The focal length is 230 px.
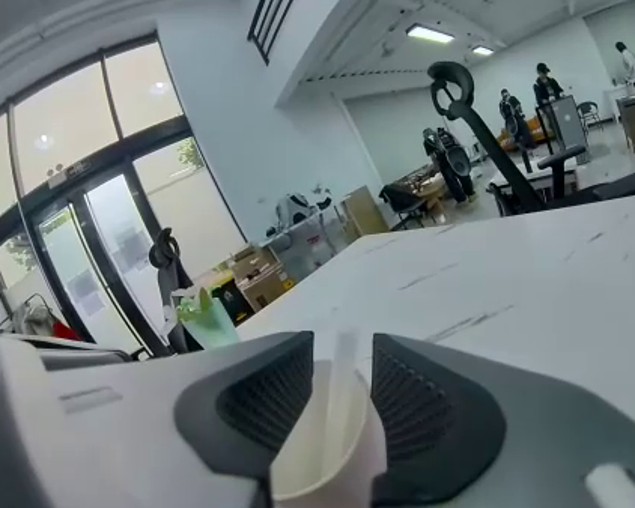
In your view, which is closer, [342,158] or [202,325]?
[202,325]

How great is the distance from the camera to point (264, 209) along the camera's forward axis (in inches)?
112.35

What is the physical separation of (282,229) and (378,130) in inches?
103.92

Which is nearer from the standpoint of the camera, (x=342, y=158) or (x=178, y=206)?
(x=178, y=206)

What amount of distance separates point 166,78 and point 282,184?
2322 millimetres

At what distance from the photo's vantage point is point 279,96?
2569 mm

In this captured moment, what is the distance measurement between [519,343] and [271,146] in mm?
3176

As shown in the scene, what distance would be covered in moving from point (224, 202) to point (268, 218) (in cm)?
62.6

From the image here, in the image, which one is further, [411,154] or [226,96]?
[411,154]

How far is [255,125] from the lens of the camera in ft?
8.91

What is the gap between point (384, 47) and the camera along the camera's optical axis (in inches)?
81.04

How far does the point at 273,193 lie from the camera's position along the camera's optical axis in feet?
9.45

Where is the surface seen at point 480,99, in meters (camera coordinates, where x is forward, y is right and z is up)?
(3.521, 3.548, 3.331)

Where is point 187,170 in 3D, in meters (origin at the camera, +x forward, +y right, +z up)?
(2.654, -1.715, 1.036)

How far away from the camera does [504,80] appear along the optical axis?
2.89 m

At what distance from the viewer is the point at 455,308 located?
24.8 centimetres

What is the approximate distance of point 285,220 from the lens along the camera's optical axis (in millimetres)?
2457
